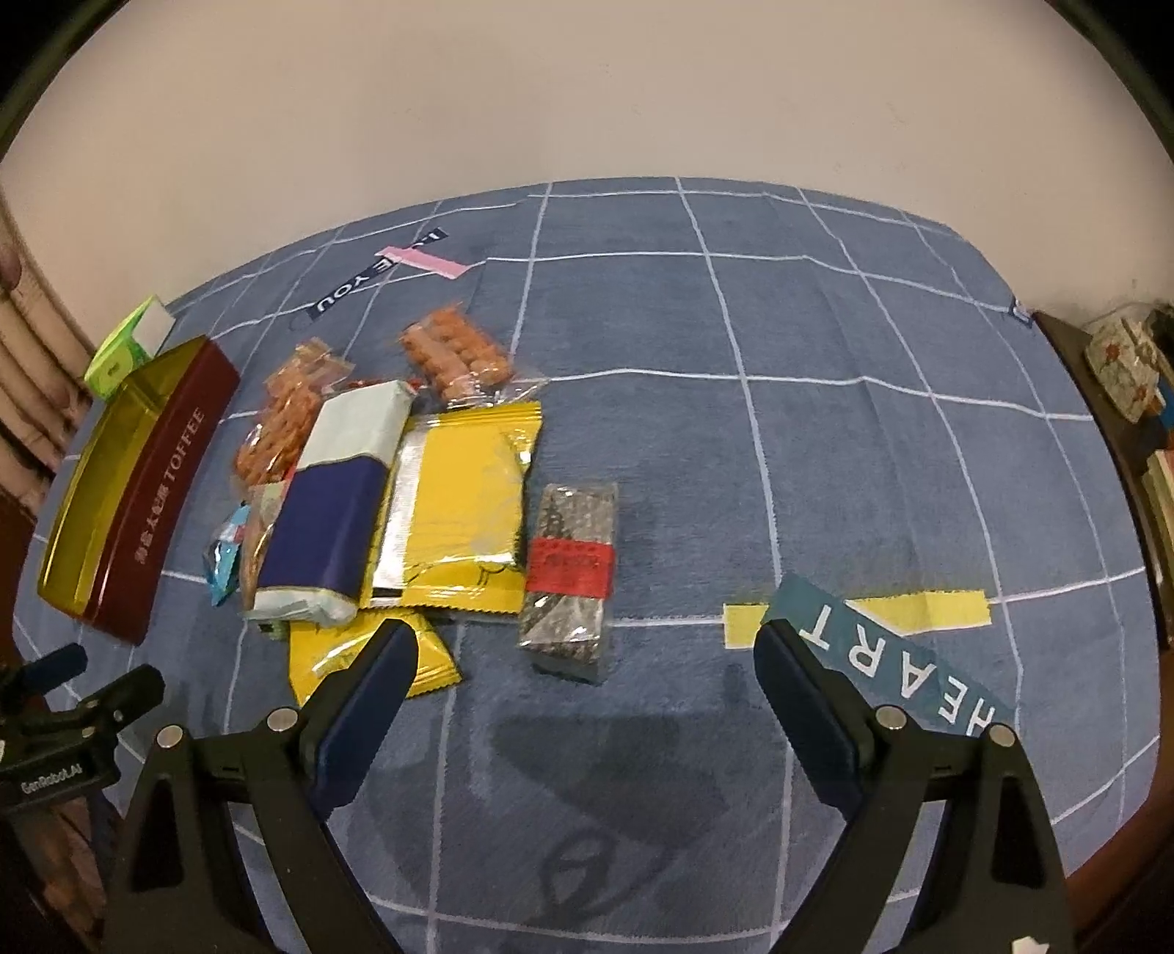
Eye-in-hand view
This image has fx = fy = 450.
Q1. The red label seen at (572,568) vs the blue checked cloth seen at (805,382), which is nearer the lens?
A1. the red label

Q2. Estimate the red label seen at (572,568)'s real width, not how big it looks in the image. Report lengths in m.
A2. 0.018 metres

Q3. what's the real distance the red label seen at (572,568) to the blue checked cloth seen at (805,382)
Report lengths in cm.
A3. 16.4 centimetres

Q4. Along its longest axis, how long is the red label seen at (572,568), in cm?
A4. 2.7 centimetres

